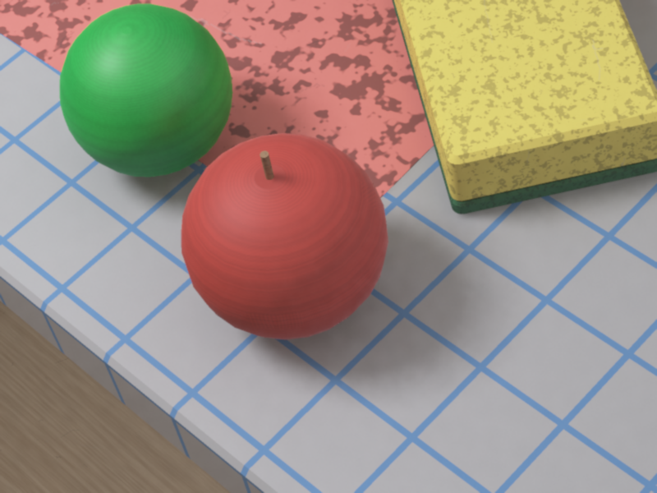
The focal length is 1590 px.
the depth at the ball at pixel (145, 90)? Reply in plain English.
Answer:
From where the picture was taken, the ball at pixel (145, 90) is about 0.495 m away.
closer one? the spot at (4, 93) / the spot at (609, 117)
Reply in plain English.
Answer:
The spot at (4, 93) and the spot at (609, 117) differ in depth, and the closer of them is the spot at (609, 117).
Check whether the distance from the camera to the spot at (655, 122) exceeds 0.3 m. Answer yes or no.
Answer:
Yes.
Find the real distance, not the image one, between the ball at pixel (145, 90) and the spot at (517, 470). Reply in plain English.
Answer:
The direct distance between the ball at pixel (145, 90) and the spot at (517, 470) works out to 0.163 m.
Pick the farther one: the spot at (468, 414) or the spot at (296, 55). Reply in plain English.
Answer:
Between the spot at (468, 414) and the spot at (296, 55), the greater distance from the camera belongs to the spot at (296, 55).
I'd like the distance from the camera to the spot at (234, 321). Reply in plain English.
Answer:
The depth of the spot at (234, 321) is 0.468 m.
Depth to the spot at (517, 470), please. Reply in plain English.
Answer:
Relative to the camera, the spot at (517, 470) sits at a depth of 0.456 m.
